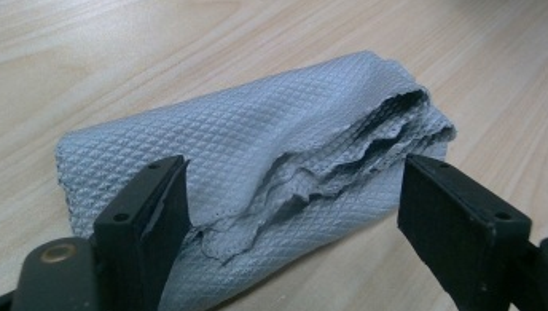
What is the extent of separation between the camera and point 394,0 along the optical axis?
0.666 ft

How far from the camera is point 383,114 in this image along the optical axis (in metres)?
0.120

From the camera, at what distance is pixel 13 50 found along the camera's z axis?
0.137 meters

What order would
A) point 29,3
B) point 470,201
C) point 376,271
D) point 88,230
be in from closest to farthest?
point 470,201
point 88,230
point 376,271
point 29,3

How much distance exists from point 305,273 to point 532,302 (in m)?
0.068

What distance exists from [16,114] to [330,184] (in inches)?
4.63

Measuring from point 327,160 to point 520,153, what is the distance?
4.22 inches

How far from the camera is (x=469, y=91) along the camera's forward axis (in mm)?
177

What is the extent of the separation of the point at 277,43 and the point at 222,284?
0.114 meters

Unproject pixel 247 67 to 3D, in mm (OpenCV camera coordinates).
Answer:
(-12, -40, 156)

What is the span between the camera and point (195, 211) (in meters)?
0.112

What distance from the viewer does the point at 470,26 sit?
205mm

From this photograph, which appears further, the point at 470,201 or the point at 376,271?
the point at 376,271

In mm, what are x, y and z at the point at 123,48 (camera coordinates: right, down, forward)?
(-66, -47, 148)

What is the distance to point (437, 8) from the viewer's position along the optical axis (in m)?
0.207

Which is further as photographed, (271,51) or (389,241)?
(271,51)

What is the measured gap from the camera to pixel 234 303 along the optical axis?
0.109 meters

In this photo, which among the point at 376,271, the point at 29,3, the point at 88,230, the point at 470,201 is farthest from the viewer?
the point at 29,3

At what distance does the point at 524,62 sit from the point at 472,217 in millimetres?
176

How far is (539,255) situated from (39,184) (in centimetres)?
13.7

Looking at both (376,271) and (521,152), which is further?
(521,152)

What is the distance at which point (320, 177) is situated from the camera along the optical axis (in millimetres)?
118

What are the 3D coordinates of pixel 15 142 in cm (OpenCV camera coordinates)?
(-9.2, -0.5, 11.9)
